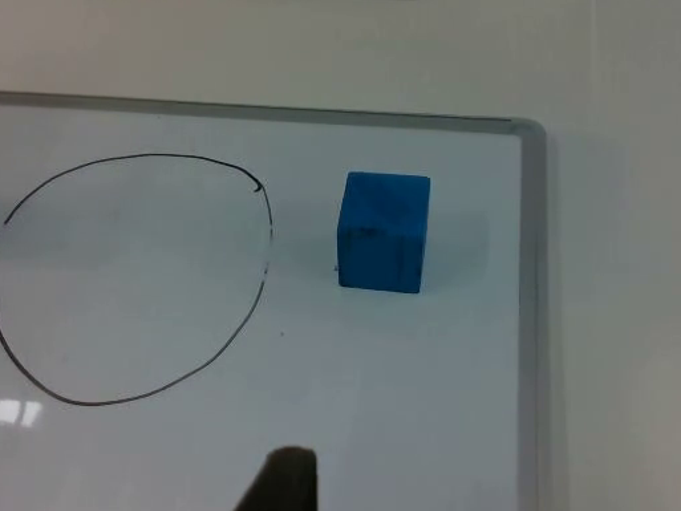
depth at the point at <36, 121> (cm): 61
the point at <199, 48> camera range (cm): 67
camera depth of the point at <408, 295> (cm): 48
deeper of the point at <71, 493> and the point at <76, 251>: point at <76, 251>
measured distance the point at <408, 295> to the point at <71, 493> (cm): 21
